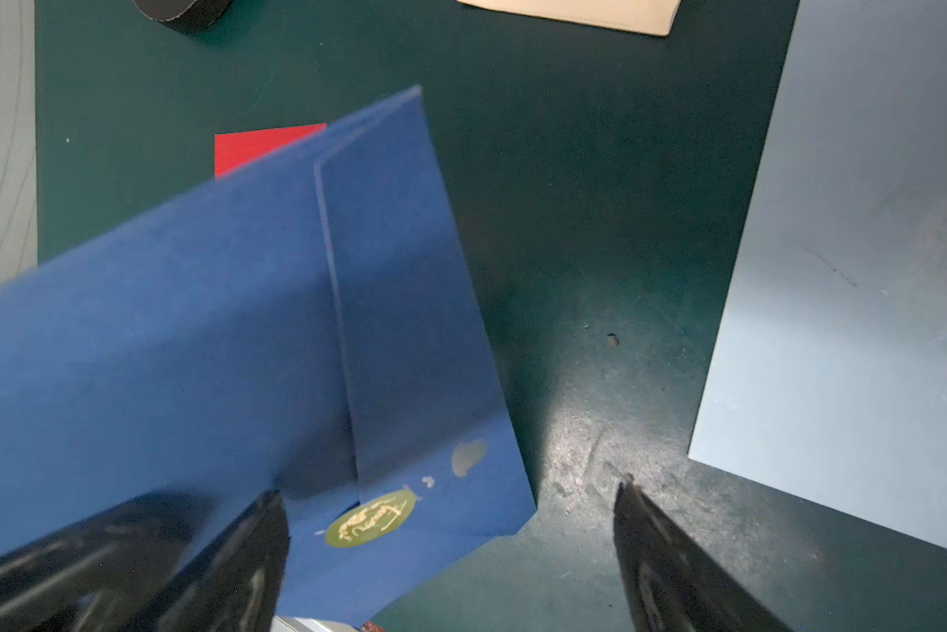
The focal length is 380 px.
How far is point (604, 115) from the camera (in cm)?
20.1
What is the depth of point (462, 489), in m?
0.157
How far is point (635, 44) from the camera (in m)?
0.194
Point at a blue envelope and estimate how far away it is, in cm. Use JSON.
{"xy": [249, 346], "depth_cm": 8.1}
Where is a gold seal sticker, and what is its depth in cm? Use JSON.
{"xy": [378, 517], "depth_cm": 14.1}
